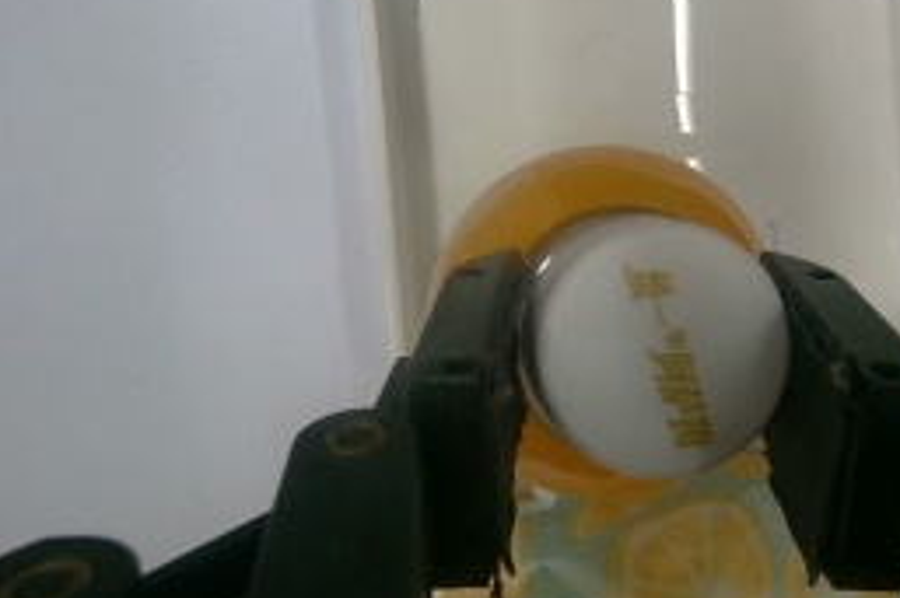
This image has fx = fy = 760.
Is the breadth of the white cap smaller than 20 millimetres?
(1) No
(2) Yes
1
Range to the white cap?
(1) 91 millimetres
(2) 145 millimetres
1
